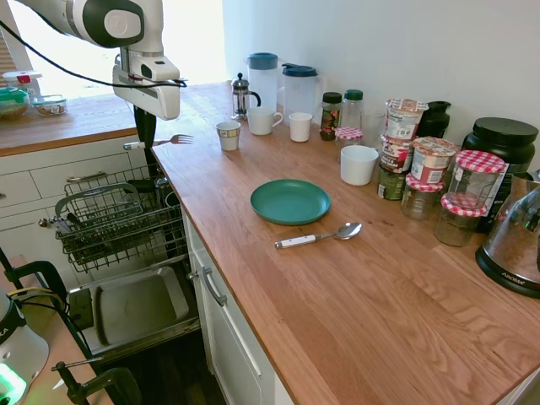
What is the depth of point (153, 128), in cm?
77.0
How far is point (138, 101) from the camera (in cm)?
72.4
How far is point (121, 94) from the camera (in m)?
0.759
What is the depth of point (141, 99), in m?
0.715
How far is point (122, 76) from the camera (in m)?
0.733
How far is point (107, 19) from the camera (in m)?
0.552
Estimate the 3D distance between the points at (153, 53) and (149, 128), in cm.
16.9
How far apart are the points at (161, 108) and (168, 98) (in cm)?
2.7
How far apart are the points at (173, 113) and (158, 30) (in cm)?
15.9
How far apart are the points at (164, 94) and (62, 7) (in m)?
0.210
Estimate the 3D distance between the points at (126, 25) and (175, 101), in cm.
15.6
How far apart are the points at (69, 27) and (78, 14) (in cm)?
5.2
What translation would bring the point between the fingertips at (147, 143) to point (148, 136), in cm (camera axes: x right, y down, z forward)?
1.1, -1.3, -2.5
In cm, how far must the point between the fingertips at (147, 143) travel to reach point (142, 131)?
3.4
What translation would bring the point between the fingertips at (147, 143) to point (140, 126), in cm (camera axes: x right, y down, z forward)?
-0.6, -3.5, -2.7
